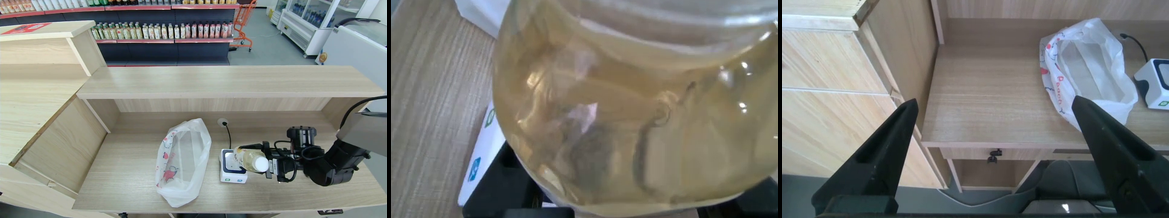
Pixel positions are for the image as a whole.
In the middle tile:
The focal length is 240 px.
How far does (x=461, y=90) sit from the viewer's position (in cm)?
19.9

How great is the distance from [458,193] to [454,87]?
0.276ft

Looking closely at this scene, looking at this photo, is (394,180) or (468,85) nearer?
(394,180)

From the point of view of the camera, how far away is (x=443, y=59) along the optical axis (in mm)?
200

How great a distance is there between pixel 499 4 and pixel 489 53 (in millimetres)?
47

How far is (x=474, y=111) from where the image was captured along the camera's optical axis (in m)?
0.200

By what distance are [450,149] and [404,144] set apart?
0.092 feet

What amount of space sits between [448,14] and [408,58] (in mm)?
61

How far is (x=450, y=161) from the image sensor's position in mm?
175

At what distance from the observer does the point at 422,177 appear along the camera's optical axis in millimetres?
162

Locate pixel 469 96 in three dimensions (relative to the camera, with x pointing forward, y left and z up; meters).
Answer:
(0.201, 0.097, 0.011)

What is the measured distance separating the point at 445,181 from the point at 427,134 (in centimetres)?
3.7

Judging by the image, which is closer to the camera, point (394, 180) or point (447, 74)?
point (394, 180)

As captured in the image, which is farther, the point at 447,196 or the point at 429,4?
the point at 429,4

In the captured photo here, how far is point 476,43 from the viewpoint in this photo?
0.736 feet

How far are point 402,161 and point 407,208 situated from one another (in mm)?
31

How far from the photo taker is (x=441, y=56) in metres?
0.200

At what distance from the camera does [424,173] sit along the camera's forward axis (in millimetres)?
163

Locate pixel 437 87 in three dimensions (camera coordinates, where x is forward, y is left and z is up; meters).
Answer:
(0.189, 0.117, 0.017)

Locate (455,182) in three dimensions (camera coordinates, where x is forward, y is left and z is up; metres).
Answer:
(0.171, 0.092, -0.053)

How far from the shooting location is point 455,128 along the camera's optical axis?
18.6cm
